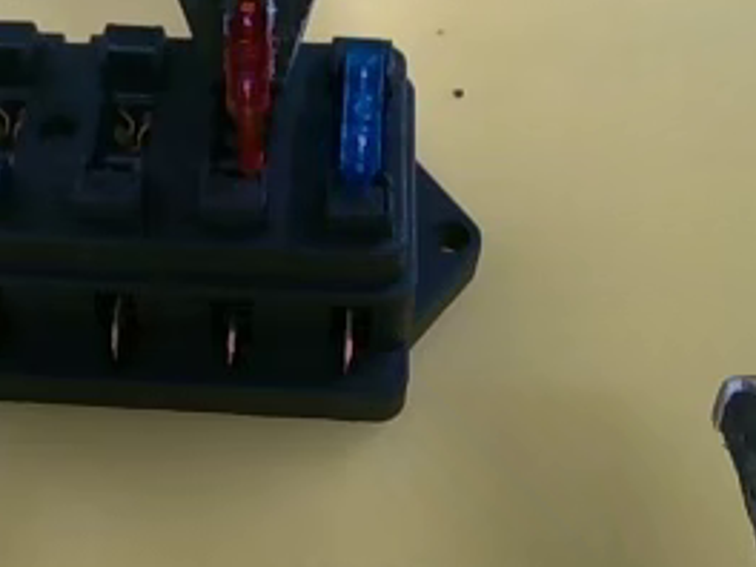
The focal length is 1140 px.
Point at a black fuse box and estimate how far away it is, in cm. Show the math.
Position in the image: (7, 207)
Endpoints: (75, 403), (96, 37)
Size in the image = sqrt((96 - 75)^2 + (403 - 37)^2) = 367 px
Actual size ≈ 4.7 cm
Distance from the camera = focal length * actual size / size in the image = 1140 * 4.7 / 367 = 14.6 cm
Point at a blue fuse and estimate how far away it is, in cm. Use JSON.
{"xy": [367, 58], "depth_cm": 13.6}
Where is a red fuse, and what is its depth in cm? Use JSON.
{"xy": [247, 35], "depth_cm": 12.9}
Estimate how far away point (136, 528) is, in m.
0.140
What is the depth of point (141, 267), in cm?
13.4
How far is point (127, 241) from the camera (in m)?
0.131
